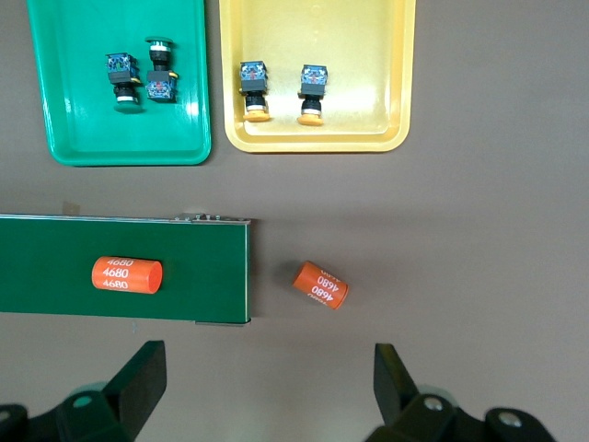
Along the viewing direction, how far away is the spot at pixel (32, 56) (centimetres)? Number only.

53.9

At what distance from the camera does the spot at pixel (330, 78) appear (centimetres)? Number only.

52.3

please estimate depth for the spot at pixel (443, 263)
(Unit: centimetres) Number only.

56.8

